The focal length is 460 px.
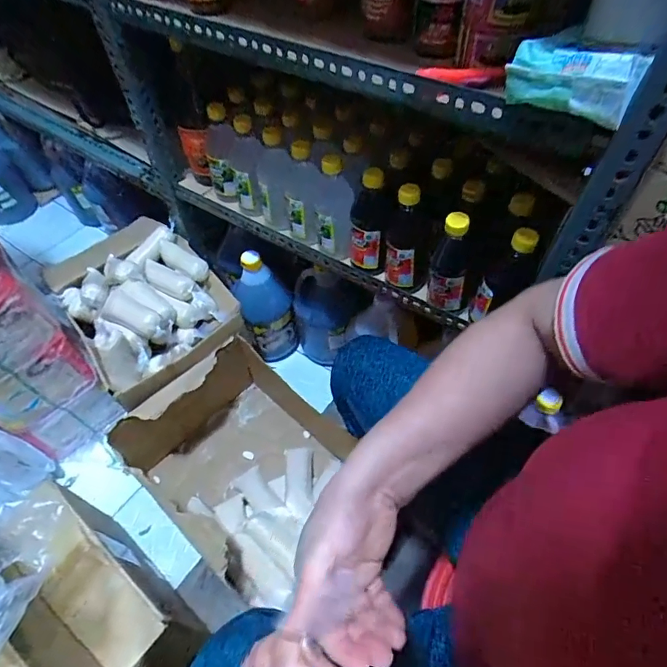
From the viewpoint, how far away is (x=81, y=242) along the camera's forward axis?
1583 mm

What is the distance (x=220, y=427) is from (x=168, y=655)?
40.7cm

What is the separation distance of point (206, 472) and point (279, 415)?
193 millimetres

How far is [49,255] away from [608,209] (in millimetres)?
1673

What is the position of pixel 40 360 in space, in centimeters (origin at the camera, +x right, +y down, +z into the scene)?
(-52.7, 4.9, 82.8)

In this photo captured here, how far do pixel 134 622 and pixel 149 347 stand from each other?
1.431 feet

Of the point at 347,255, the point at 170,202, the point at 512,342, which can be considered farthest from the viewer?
the point at 170,202

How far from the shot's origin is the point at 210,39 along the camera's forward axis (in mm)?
586

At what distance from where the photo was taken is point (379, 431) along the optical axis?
0.358 metres

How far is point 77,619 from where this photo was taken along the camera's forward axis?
595mm

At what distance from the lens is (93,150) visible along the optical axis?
1.068 metres

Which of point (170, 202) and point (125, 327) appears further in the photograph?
point (170, 202)

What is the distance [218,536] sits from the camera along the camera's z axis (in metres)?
0.691

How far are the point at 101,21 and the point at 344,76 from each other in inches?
17.77

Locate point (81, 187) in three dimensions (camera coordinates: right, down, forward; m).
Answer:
(-0.703, -0.407, 1.282)

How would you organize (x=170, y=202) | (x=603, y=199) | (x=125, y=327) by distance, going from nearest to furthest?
(x=603, y=199) → (x=125, y=327) → (x=170, y=202)

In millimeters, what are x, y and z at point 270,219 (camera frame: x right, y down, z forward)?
(-112, -202, 813)

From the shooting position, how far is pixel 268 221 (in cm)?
81.8

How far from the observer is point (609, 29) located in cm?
45.0

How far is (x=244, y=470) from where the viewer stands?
0.951m

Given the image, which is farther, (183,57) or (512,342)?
(183,57)

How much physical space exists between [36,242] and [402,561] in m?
1.503

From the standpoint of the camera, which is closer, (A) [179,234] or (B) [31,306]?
(B) [31,306]
